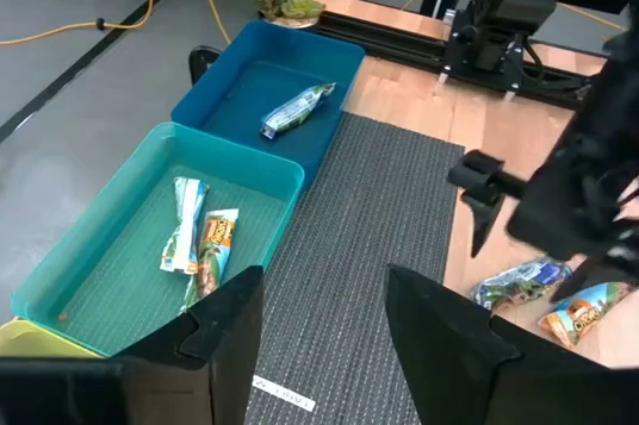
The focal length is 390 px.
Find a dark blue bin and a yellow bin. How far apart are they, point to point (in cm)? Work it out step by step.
Dark blue bin: pixel (278, 61), depth ≈ 63.2 cm
Yellow bin: pixel (20, 339), depth ≈ 32.6 cm
Offset across the image ≈ 42.0 cm
Depth offset = 63.2 - 32.6 = 30.6 cm
Total distance = √(offset across the image² + depth offset²) = √(42.0² + 30.6²) = 52.0 cm
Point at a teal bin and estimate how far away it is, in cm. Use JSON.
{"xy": [98, 293], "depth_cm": 39.7}
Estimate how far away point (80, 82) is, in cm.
185.2
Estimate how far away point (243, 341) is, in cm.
7.6
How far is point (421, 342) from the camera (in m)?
0.082
